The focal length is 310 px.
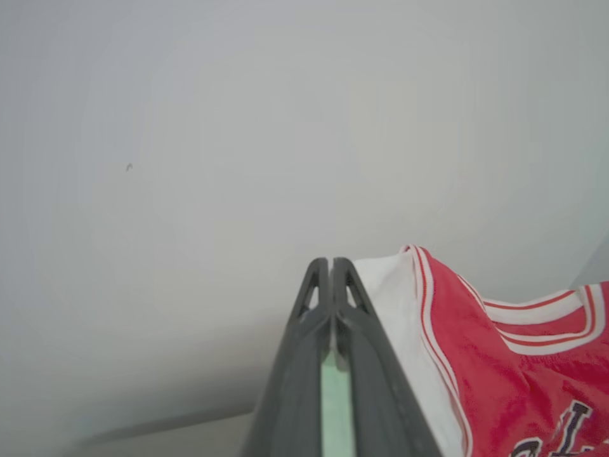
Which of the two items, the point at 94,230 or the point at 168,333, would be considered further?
the point at 168,333

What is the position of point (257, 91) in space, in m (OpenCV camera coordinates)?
(-0.044, -0.132, 0.311)

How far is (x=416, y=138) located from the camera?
0.370 m

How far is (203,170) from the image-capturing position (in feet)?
1.136

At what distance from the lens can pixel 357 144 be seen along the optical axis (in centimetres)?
36.0

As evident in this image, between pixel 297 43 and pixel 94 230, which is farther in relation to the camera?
pixel 94 230

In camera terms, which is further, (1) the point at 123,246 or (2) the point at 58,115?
(1) the point at 123,246

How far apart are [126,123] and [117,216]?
0.106m

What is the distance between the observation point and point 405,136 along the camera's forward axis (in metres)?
0.366

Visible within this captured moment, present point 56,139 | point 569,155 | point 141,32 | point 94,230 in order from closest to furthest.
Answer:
point 141,32
point 56,139
point 94,230
point 569,155

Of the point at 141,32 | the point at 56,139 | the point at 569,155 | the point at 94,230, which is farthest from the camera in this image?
the point at 569,155

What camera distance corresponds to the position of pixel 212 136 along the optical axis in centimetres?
32.7

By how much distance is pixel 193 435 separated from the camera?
1.383 feet

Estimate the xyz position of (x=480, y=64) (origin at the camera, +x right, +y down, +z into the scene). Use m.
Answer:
(0.197, -0.185, 0.336)

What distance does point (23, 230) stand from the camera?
0.353 metres

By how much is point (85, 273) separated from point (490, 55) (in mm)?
533

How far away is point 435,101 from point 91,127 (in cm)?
35.2

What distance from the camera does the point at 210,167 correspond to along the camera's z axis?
34.5 cm

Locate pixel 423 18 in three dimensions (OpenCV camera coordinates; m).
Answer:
(0.117, -0.207, 0.302)

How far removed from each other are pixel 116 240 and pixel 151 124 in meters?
0.148

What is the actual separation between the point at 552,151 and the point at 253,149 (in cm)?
42.2

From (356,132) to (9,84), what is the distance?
31.5 centimetres

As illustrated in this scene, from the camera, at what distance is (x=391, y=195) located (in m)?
0.409
